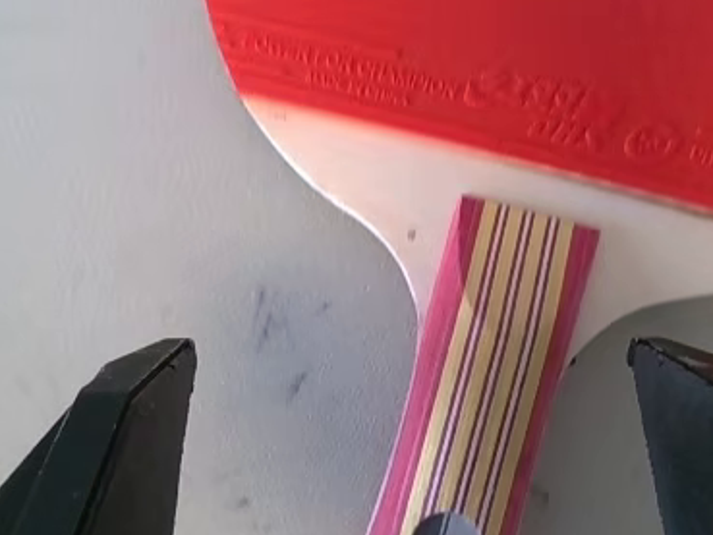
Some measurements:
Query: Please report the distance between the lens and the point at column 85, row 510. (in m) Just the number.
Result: 0.076
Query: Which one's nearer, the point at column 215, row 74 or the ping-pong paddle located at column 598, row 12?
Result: ping-pong paddle located at column 598, row 12
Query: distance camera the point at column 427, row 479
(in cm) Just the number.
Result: 11.5
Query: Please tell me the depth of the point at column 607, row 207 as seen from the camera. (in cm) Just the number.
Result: 11.8
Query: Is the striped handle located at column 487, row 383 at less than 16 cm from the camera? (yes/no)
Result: yes
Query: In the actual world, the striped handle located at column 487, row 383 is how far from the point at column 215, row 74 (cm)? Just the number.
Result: 7.7
